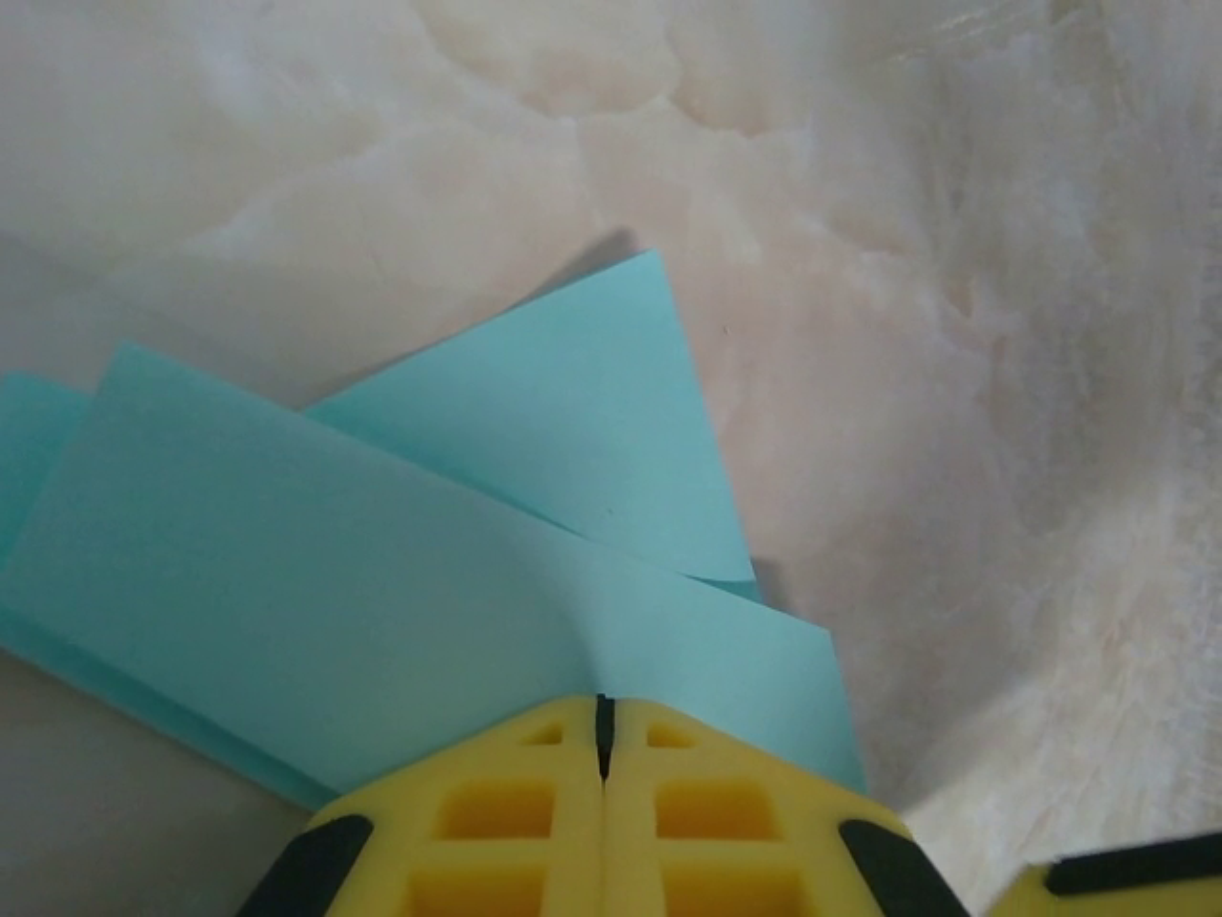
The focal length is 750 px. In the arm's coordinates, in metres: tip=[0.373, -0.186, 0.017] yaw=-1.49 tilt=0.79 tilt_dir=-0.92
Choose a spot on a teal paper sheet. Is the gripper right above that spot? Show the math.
Teal paper sheet: pixel (294, 587)
Spot straight below the gripper: (586, 729)
Gap right in the image ≈ -0.036 m
Gap up in the image ≈ 0.024 m
Image right, in the arm's axes = (cos(yaw), sin(yaw)) = (cos(-1.49), sin(-1.49)) = (0.081, -0.997)
Image up, in the arm's axes = (-sin(yaw), cos(yaw)) = (0.997, 0.081)
Move = gap right × image right + gap up × image up = -0.036 × (0.081, -0.997) + 0.024 × (0.997, 0.081) = (0.021, 0.038) m
New position = tip + move = (0.373, -0.186) + (0.021, 0.038) = (0.394, -0.148) m
Distance to move = √(0.021² + 0.038²) = 0.043 m
Lined up (within 0.02 m)? 0.043 ≥ 0.02, so no
